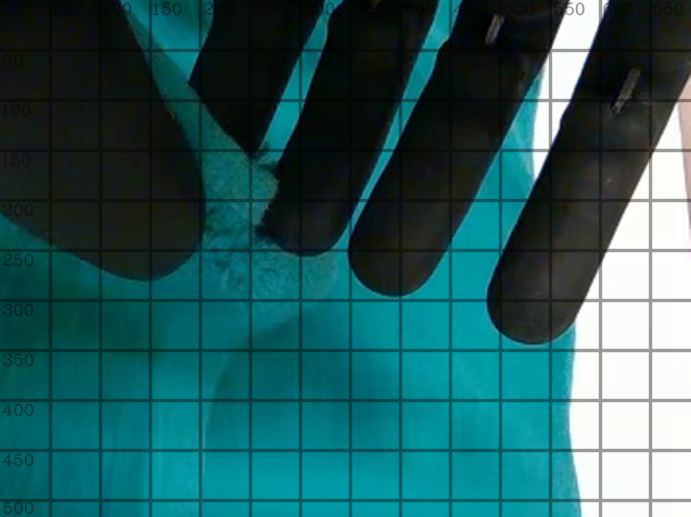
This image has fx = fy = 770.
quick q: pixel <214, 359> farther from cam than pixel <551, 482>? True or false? False
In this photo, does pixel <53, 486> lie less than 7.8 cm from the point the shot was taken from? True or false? False
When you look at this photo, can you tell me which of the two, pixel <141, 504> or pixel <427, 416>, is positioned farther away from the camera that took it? Pixel <427, 416>
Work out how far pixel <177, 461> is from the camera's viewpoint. 17.4 cm
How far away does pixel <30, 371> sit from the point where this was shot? 15.3 cm
